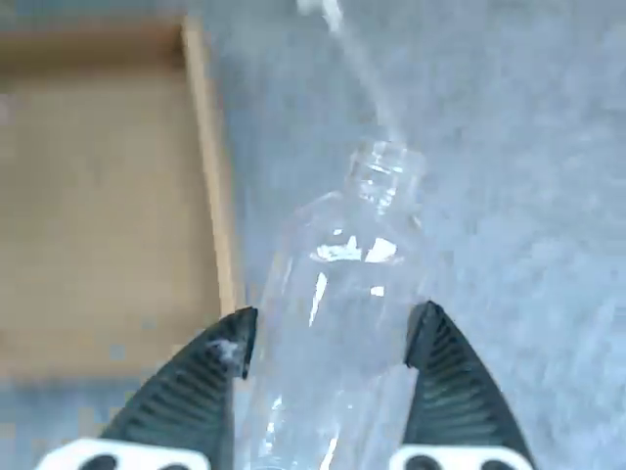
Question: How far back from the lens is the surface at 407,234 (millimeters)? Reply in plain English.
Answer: The surface at 407,234 has a depth from the camera of 223 millimeters.

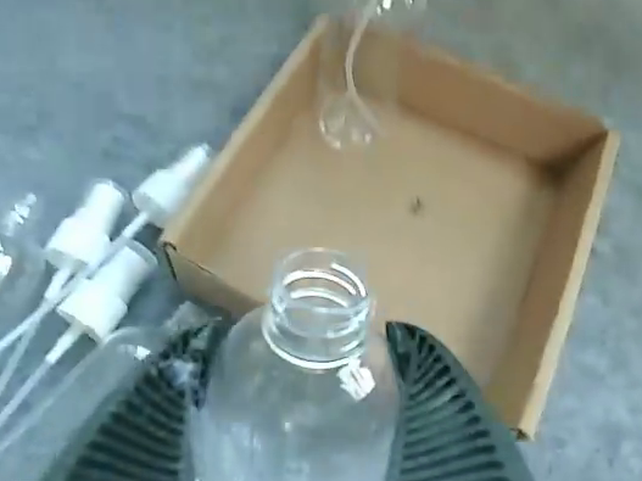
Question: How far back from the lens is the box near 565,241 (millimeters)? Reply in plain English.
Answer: The box near 565,241 has a depth from the camera of 240 millimeters.

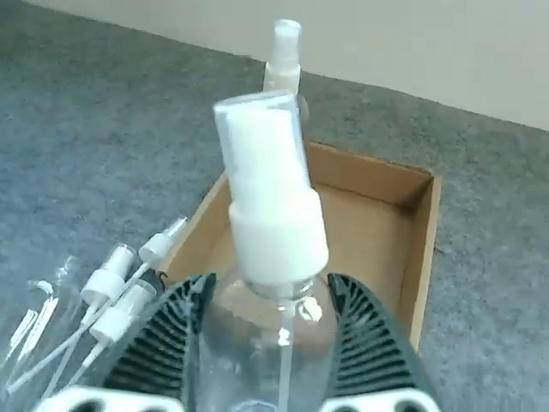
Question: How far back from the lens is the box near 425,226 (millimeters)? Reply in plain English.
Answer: The box near 425,226 has a depth from the camera of 270 millimeters.

